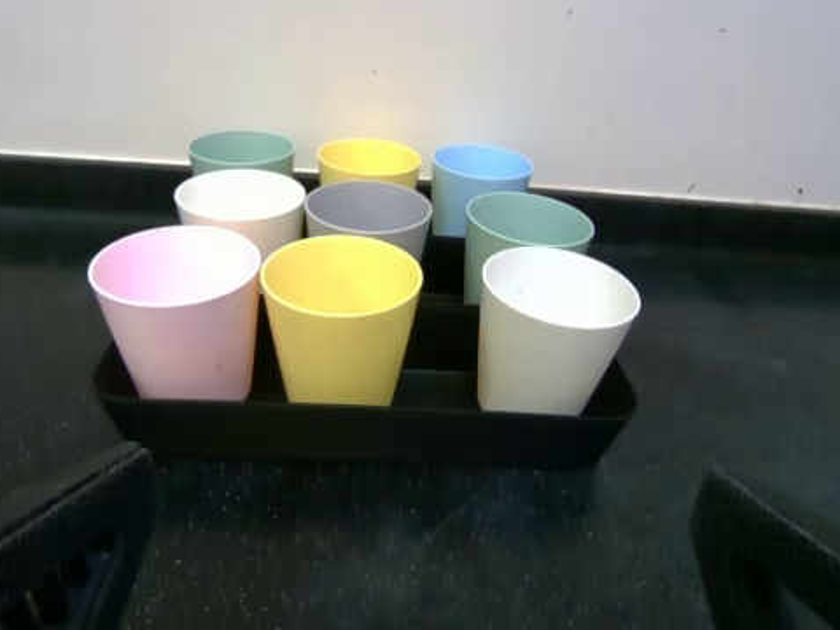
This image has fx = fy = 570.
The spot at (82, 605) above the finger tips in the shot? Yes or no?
No.
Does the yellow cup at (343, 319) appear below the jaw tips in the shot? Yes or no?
No.
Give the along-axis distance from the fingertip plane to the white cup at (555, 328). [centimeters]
Something like 14.8 cm.
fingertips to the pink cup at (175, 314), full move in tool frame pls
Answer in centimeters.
The TCP reaches the pink cup at (175, 314) after a tool-frame translation of 10.0 cm to the left, 3.0 cm down and 13.4 cm forward.
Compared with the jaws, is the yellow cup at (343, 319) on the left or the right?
I'm going with left.
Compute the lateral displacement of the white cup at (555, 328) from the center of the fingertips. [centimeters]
From here, 5.9 cm to the right.
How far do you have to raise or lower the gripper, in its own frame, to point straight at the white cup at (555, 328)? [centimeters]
The up/down move of the end effector in its own frame that lines it up with the white cup at (555, 328) is 3.8 cm down.
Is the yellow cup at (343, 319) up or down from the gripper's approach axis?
Go down.
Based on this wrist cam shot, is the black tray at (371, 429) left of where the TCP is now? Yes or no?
Yes.
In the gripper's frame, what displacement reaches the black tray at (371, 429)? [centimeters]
It's 2.0 cm to the left, 9.2 cm down and 14.3 cm forward.
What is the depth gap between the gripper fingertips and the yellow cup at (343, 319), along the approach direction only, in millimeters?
About 137 mm along the axis.
